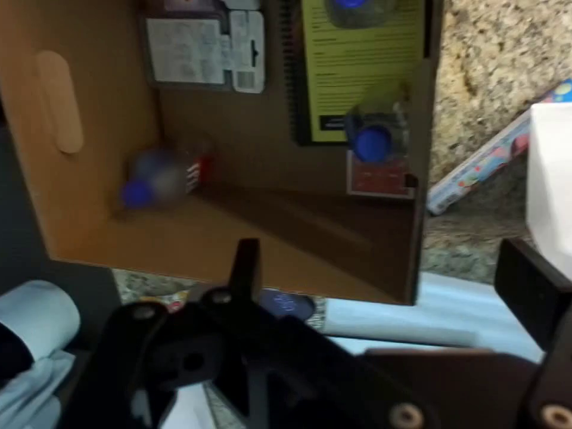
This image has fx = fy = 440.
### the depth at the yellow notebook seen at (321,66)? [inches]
20.9 in

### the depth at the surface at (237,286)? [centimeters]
12.6 cm

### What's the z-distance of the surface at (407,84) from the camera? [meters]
0.510 m

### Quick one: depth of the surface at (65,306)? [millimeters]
2078 mm

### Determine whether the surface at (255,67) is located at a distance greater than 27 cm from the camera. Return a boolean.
true

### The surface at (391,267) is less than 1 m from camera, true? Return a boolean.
true

